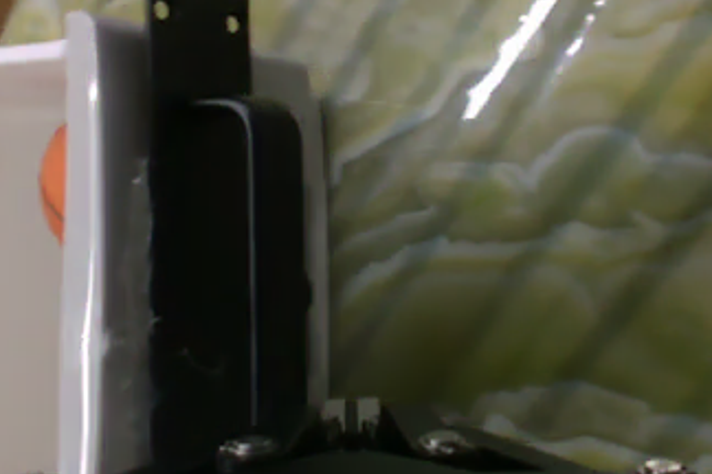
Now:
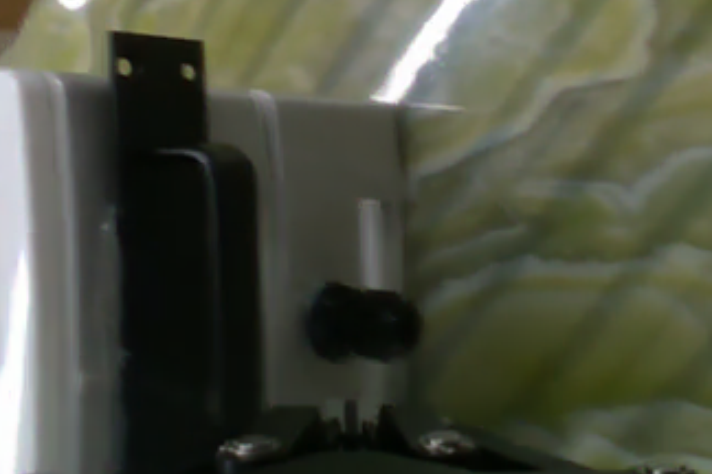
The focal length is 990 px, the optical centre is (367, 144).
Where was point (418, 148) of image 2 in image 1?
[340, 134]
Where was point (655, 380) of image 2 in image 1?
[552, 359]
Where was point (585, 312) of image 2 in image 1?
[489, 293]
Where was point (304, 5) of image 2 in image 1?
out of view
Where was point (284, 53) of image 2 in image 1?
hidden
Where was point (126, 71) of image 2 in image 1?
moved
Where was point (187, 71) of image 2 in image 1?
moved
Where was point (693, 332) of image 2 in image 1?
[586, 310]
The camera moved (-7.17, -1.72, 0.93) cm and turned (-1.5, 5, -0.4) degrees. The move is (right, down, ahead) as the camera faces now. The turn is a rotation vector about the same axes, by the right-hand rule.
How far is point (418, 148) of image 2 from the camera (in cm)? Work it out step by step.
Match in image 1: (340, 134)
Lens distortion: small
With the camera's turn undone = (340, 134) rotated by (1.5, -5, 0.4) degrees = (253, 107)
Shift in x = 253 - 418 = -165 px
Pixels from centre = 253 - 367 = -114 px
Depth = (focal length × move right - pixels from centre × move ahead) / shift = (990 × (-7.17) - (-114) × 0.93) / (-165) = (-7098.3 - (-106.02)) / (-165) = -6992.28 / (-165) = 42.4 cm
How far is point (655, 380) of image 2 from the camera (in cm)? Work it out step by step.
Match in image 1: (552, 359)
Lens distortion: small
With the camera's turn undone = (552, 359) rotated by (1.5, -5, 0.4) degrees = (462, 331)
Shift in x = 462 - 655 = -193 px
Pixels from centre = 462 - 367 = 95 px
Depth = (focal length × move right - pixels from centre × move ahead) / shift = (990 × (-7.17) - 95 × 0.93) / (-193) = (-7098.3 - 88.35) / (-193) = -7186.65 / (-193) = 37.2 cm
